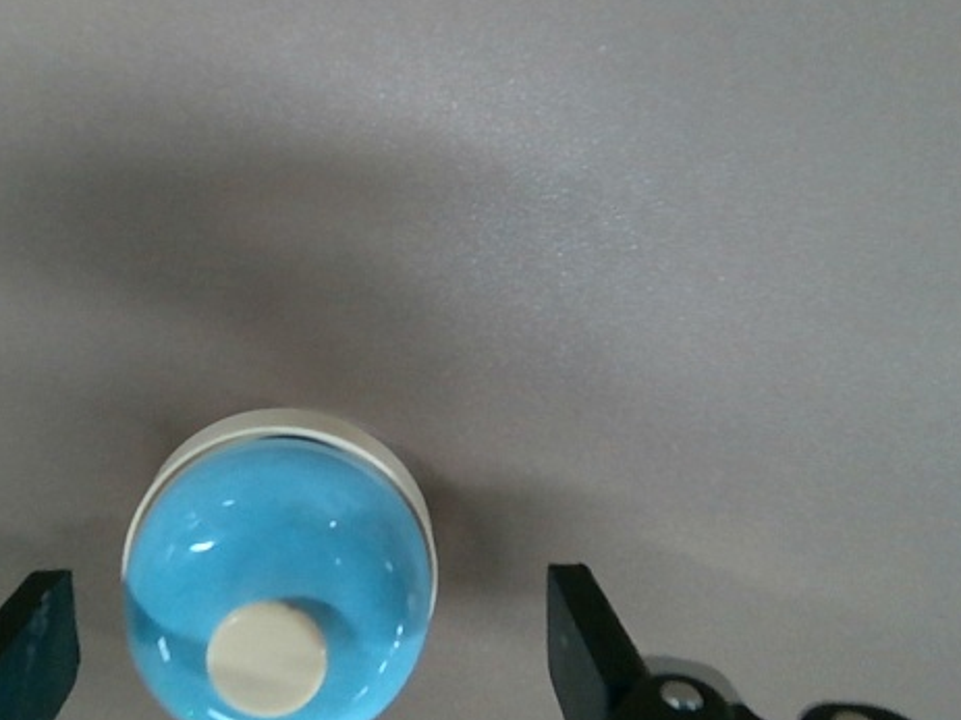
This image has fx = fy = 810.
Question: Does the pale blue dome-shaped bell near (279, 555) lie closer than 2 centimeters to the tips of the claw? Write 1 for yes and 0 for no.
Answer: 0

